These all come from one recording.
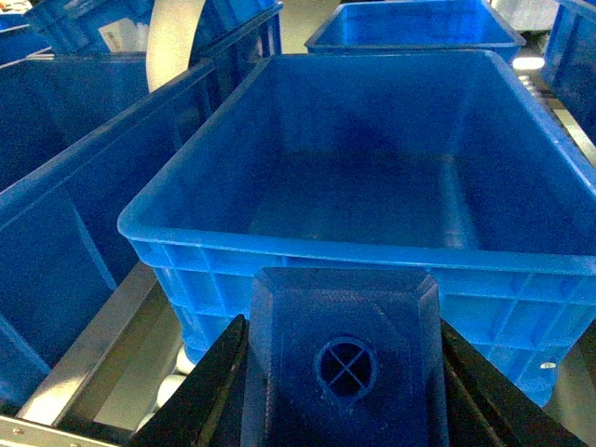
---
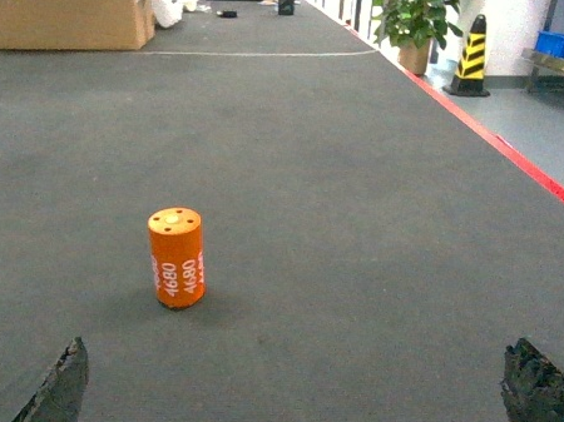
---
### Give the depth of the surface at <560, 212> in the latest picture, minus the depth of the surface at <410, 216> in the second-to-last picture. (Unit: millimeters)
126

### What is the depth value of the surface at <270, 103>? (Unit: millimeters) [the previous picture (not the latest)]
570

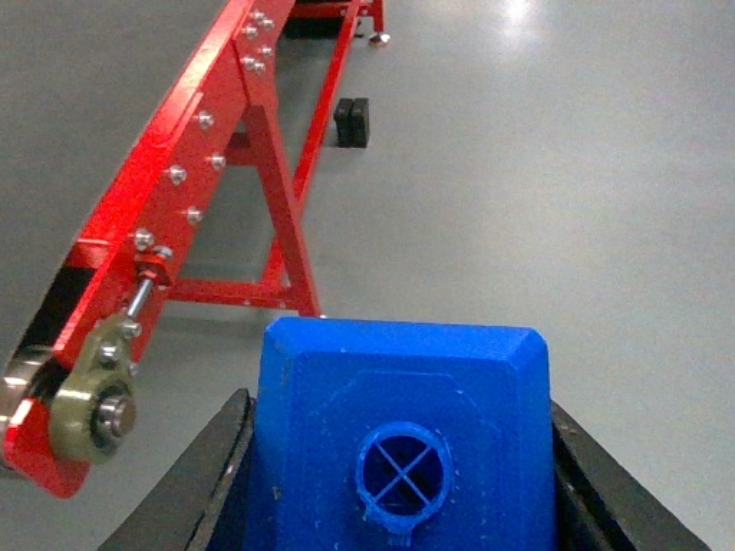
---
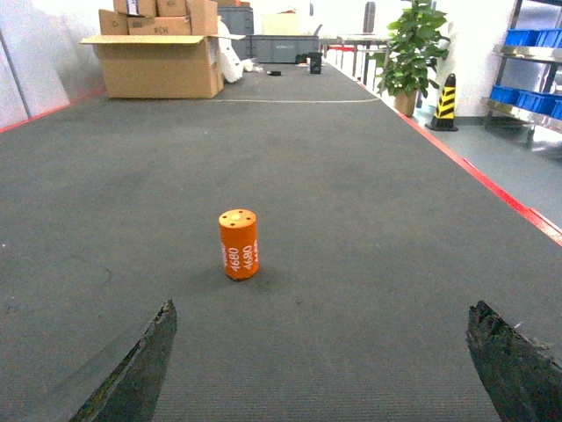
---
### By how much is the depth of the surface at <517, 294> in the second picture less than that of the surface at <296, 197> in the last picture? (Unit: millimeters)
185

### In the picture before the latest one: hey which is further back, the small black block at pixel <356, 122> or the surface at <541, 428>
small black block at pixel <356, 122>

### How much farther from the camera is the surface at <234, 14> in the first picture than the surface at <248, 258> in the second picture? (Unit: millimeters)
233

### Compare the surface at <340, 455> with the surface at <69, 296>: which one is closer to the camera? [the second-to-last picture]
surface at <340, 455>

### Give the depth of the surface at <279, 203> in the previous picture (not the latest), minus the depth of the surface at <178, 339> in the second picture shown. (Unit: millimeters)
615

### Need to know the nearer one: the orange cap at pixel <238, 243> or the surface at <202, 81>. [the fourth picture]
orange cap at pixel <238, 243>

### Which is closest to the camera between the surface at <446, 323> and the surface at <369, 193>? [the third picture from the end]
surface at <446, 323>

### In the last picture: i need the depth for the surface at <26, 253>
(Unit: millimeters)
495

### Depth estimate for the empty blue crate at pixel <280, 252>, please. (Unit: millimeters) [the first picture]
226

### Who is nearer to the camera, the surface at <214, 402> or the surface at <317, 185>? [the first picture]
surface at <214, 402>

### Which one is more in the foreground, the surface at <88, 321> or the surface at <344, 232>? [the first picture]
surface at <88, 321>

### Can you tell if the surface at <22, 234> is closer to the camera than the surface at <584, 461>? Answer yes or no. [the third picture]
No

